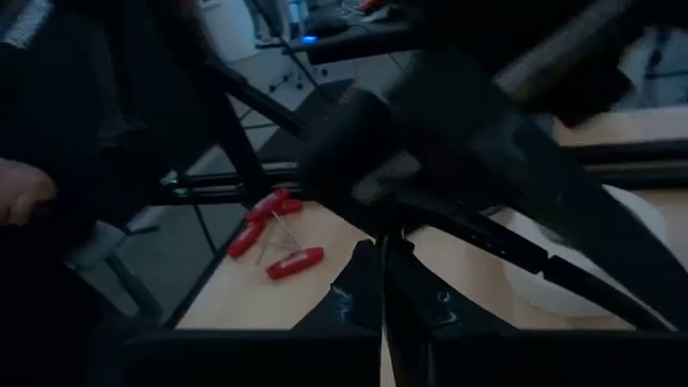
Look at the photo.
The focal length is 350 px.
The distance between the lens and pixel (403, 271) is eighty-two millimetres.
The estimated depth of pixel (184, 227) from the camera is two thousand five millimetres.
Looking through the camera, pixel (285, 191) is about five hundred forty-six millimetres away.
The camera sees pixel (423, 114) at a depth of ninety-five millimetres.
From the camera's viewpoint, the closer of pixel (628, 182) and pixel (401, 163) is pixel (401, 163).
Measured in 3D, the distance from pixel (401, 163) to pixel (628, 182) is four hundred five millimetres.
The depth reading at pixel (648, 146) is four hundred twenty-one millimetres.
